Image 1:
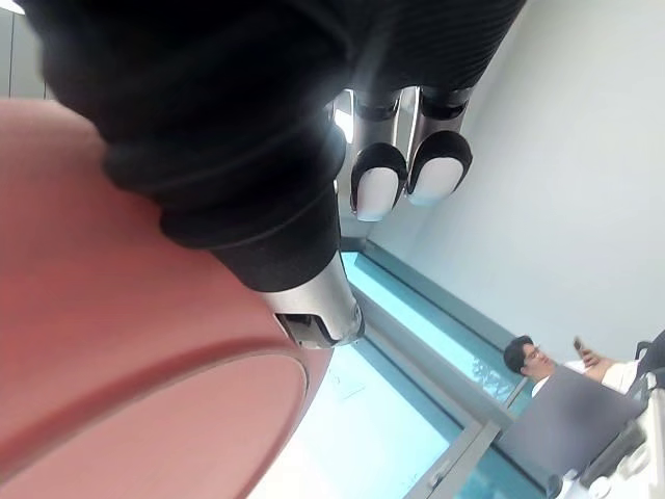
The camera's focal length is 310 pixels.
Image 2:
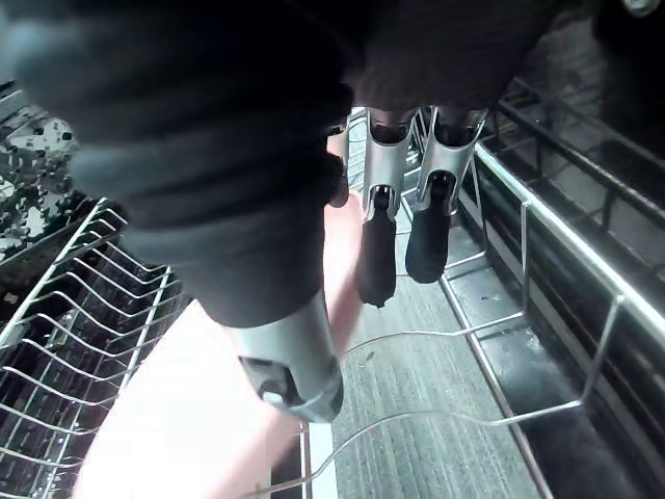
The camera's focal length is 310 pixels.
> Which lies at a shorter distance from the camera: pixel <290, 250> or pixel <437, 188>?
pixel <290, 250>
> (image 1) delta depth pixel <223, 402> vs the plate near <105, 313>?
approx. 3.9 cm
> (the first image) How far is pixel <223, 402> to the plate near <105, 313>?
approx. 5.5 cm
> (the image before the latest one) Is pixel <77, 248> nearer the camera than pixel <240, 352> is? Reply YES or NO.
YES
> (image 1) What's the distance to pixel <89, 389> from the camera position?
approx. 6.6 cm
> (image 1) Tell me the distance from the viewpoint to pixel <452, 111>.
approx. 10.4 cm
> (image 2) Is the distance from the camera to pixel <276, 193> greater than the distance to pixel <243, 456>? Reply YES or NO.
NO
